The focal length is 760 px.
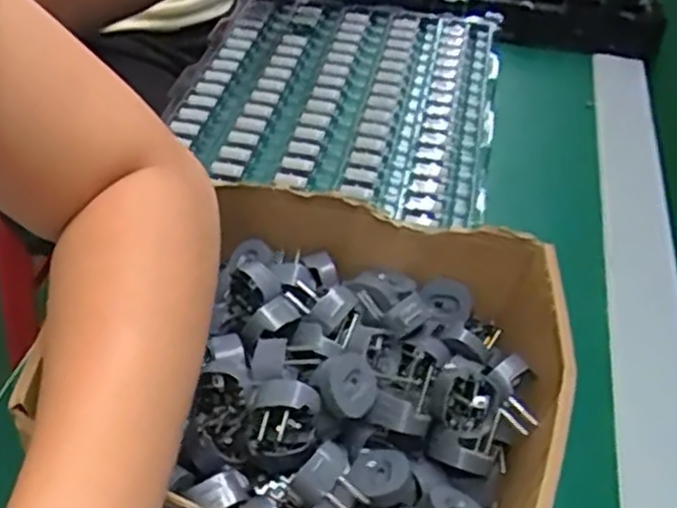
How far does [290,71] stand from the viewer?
23.82 inches

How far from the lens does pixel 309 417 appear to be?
1.011 feet

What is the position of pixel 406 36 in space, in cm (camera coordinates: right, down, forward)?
(5.4, -18.1, 66.0)

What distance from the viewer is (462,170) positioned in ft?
1.728

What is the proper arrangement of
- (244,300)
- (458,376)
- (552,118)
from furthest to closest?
(552,118) → (244,300) → (458,376)

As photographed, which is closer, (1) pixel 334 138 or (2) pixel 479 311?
(2) pixel 479 311

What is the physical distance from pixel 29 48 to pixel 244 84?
0.343 meters

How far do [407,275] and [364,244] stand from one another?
0.027m

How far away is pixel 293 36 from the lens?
2.133ft

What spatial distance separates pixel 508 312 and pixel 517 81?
320mm

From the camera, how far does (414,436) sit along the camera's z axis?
12.76 inches

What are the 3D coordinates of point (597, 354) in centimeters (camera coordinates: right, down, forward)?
(14.1, 5.6, 44.1)

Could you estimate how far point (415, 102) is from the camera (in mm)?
584

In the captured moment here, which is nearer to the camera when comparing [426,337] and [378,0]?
[426,337]

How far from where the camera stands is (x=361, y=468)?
0.317 m

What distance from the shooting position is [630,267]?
819 mm

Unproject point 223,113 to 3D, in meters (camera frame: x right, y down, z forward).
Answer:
(-0.085, -0.103, 0.554)

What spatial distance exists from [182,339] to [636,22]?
22.12 inches

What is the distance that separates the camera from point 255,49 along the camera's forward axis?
0.630 m

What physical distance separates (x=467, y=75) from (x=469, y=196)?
16.6cm

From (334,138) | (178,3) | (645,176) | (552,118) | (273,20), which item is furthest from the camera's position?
(178,3)
